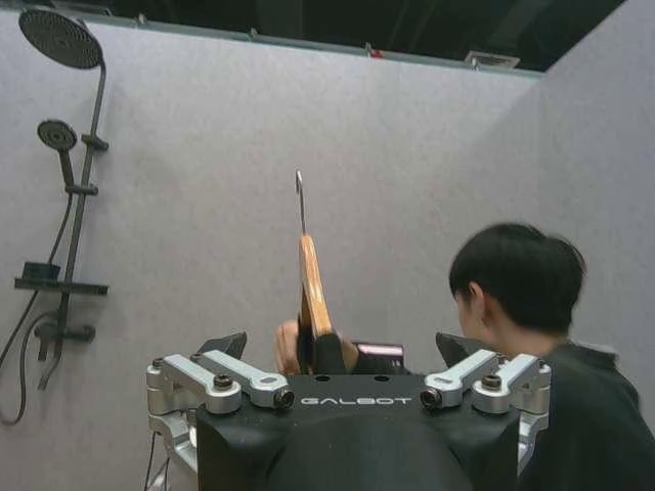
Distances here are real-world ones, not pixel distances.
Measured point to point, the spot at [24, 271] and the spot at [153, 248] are 0.4 m apart.
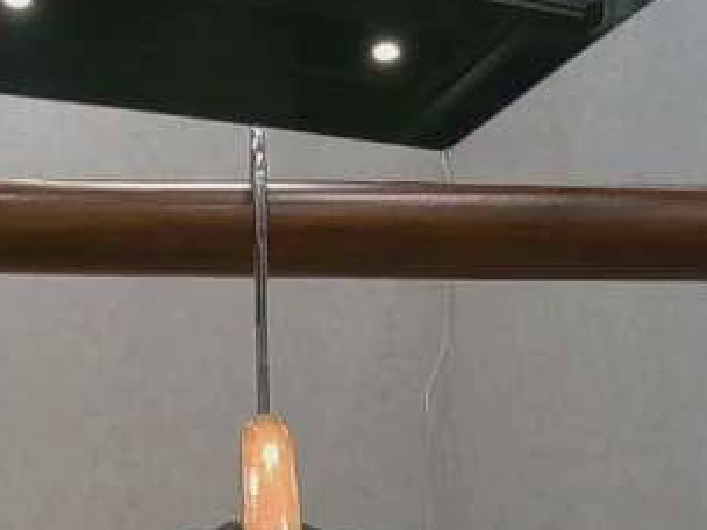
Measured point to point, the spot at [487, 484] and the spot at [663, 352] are 0.3 m apart.
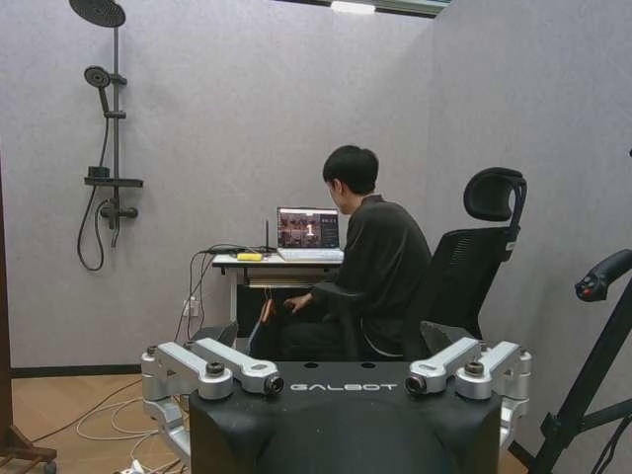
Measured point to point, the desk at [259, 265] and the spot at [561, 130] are 1.3 m apart.
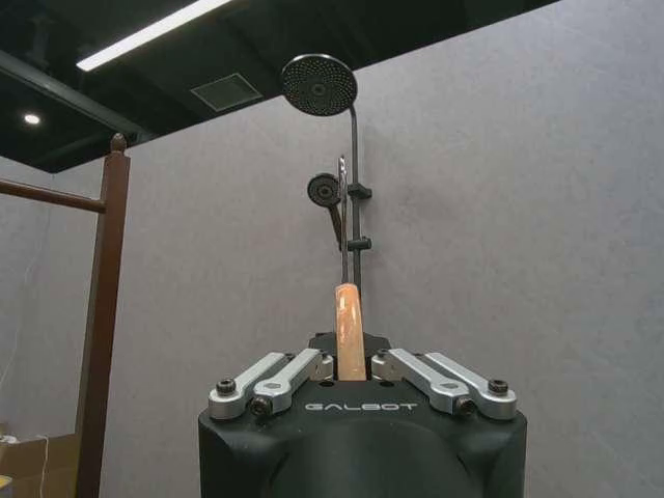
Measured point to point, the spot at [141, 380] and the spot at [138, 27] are 3.1 m apart.
